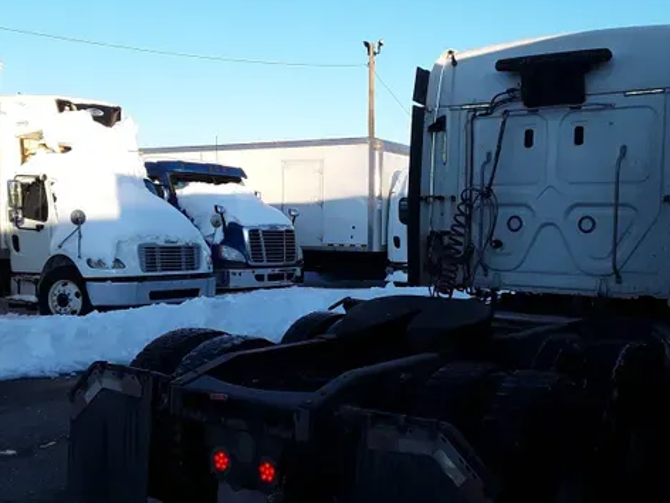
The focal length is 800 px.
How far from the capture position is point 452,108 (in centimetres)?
668

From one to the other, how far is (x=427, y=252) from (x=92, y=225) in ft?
28.7

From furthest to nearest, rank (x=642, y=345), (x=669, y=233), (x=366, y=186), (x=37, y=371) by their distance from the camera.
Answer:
(x=366, y=186) → (x=37, y=371) → (x=669, y=233) → (x=642, y=345)

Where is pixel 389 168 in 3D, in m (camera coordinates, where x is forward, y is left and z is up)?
(22.46, -1.53, 2.31)

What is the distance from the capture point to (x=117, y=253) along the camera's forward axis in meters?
13.6

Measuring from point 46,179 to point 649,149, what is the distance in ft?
37.2

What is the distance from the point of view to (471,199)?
6.52m

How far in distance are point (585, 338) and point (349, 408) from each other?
2.21 m

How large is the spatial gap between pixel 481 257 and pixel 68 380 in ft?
16.9

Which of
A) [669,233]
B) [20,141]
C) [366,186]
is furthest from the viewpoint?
[366,186]

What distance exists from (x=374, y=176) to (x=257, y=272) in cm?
562

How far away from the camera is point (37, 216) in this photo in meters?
14.5

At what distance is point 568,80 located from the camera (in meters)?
6.14

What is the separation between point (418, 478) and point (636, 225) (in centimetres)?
344

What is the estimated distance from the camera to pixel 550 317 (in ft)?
19.5

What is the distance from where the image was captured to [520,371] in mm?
4145

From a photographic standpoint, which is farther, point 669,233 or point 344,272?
point 344,272

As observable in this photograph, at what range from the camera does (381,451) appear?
10.9 feet

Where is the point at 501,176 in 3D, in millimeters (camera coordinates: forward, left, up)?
(6451, -1347, 602)

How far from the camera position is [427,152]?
6.78 meters

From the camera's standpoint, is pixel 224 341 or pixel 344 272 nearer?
pixel 224 341

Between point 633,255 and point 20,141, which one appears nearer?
point 633,255

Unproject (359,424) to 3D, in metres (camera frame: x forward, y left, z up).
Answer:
(3.56, -0.11, -0.77)
